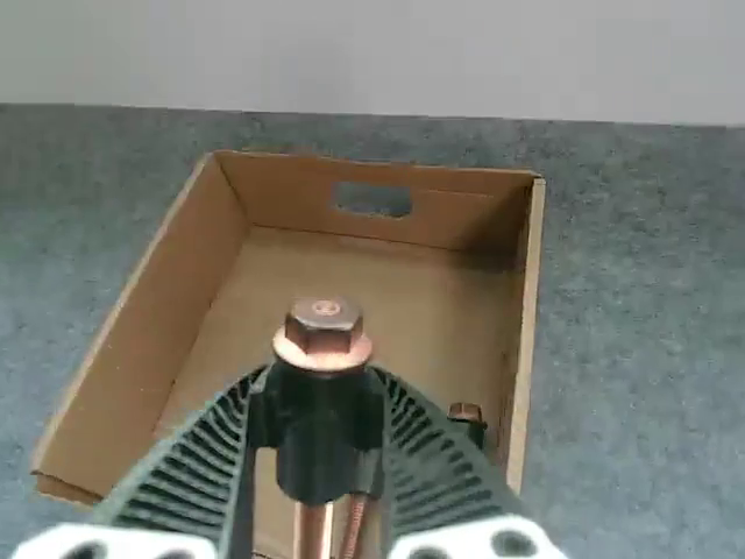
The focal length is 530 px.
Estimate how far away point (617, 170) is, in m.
0.35
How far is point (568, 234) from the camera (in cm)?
32.7
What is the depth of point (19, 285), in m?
0.38
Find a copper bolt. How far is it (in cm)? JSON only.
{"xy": [321, 338], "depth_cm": 10.6}
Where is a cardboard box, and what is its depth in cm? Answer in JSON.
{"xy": [254, 235], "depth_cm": 37.6}
